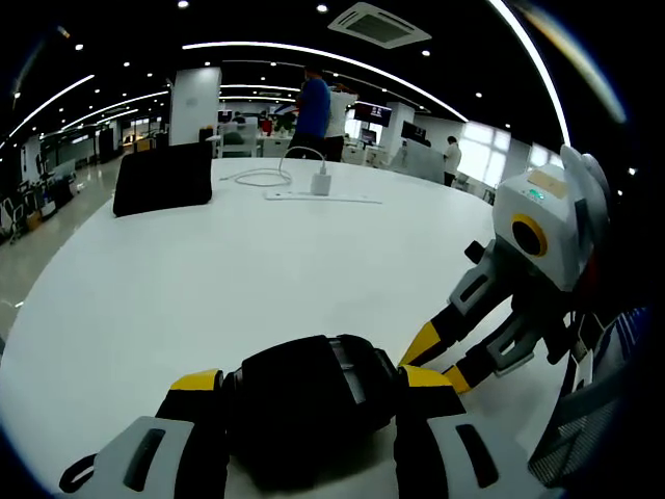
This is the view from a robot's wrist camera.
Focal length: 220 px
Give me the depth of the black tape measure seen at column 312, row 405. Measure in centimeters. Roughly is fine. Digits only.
7
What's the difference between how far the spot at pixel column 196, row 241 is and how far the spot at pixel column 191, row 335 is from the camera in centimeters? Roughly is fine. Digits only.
11
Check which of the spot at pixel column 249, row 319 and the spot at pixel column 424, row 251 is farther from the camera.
spot at pixel column 424, row 251
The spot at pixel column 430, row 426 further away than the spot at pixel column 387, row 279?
No.
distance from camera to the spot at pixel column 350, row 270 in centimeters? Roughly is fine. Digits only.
27
